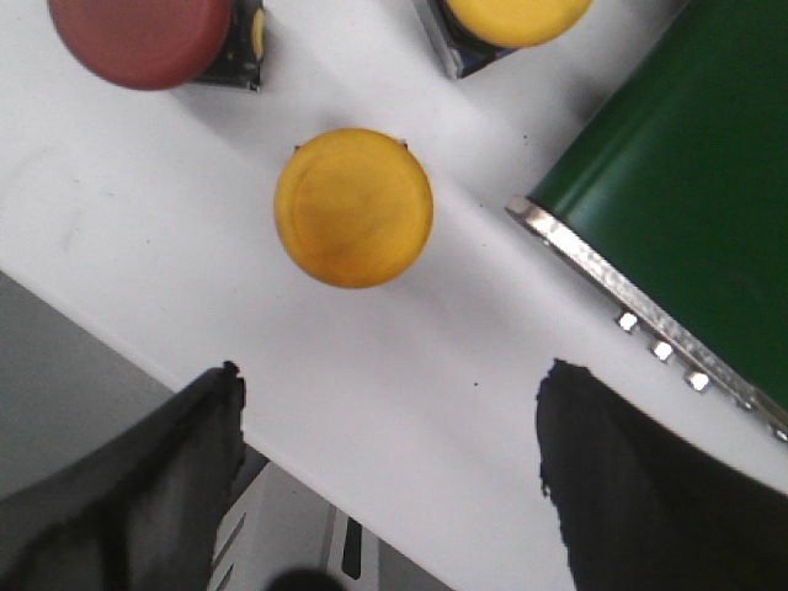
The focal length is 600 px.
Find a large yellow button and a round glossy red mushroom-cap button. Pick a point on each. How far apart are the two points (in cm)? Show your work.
Large yellow button: pixel (353, 193), depth ≈ 14.2 cm
Round glossy red mushroom-cap button: pixel (140, 43), depth ≈ 13.2 cm
Offset across the image ≈ 5.5 cm
Depth offset = 14.2 − 13.2 = 1.0 cm
Distance = √(offset across the image² + depth offset²) = √(5.5² + 1.0²) = 5.6 cm
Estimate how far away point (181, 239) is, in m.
0.21
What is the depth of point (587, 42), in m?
0.21
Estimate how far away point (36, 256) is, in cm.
21.2
